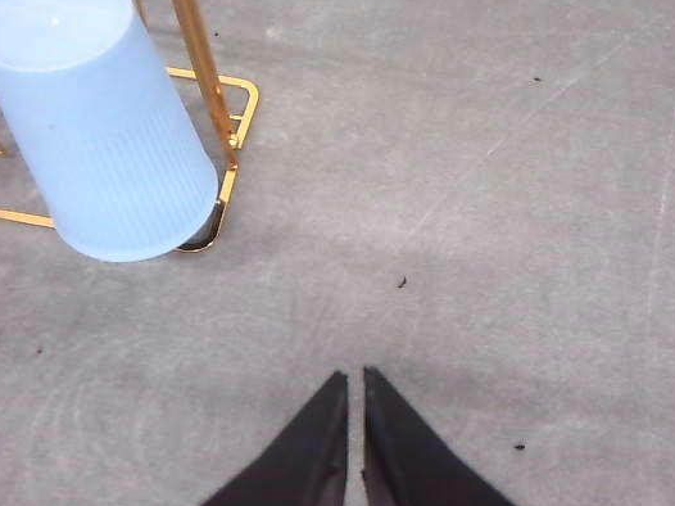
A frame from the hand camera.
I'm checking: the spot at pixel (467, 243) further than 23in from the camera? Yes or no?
No
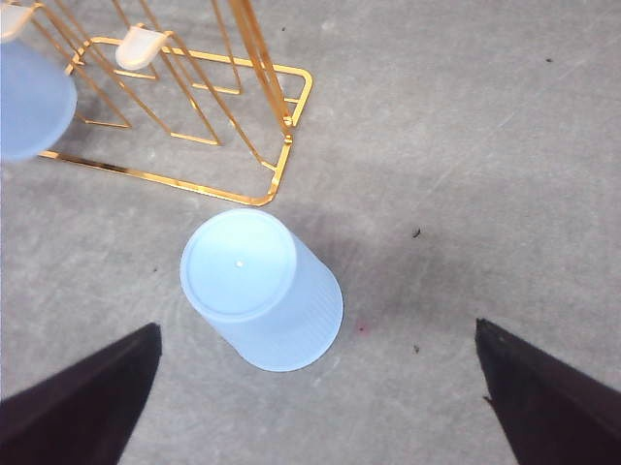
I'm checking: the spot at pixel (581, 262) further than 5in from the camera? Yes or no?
Yes
